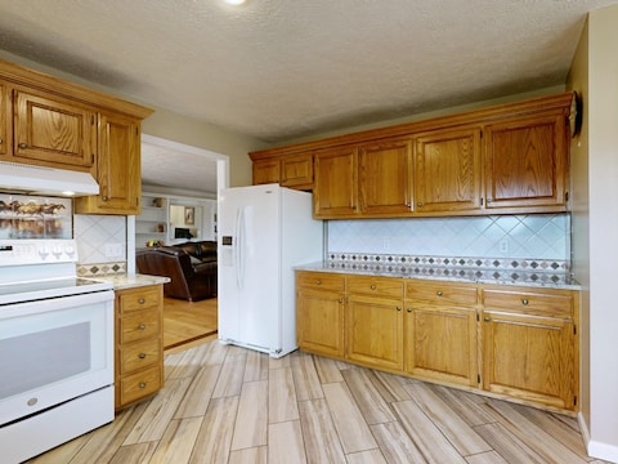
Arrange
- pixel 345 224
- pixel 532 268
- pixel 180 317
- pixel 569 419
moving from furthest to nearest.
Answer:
pixel 180 317
pixel 345 224
pixel 532 268
pixel 569 419

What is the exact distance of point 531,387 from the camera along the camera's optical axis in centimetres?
198

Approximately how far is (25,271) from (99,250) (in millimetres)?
534

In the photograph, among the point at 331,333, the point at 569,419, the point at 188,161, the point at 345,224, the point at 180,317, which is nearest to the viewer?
the point at 569,419

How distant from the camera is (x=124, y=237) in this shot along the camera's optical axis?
2.92m

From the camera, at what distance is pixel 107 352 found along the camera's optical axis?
219 cm

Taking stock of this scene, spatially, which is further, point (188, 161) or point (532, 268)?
point (188, 161)

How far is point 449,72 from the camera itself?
2.27 metres

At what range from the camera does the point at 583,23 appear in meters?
1.62

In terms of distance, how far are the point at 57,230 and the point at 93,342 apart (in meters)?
0.91

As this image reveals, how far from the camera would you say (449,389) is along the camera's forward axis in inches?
91.6

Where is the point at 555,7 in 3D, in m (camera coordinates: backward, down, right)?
(-1.53, -1.18, 1.29)

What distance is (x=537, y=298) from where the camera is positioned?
6.41 ft

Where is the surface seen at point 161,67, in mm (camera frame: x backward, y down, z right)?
(-2411, -1147, -1001)

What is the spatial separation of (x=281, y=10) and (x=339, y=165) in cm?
162

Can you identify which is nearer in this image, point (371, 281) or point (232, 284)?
point (371, 281)

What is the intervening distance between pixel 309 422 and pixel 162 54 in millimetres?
2545

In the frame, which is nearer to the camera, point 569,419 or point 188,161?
point 569,419

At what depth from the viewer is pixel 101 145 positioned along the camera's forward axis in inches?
96.5

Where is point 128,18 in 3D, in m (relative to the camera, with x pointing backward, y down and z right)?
(-1.88, -1.14, -0.95)

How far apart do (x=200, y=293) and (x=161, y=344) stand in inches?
141

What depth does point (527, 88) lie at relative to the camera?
243 cm

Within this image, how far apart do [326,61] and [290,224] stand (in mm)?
1525
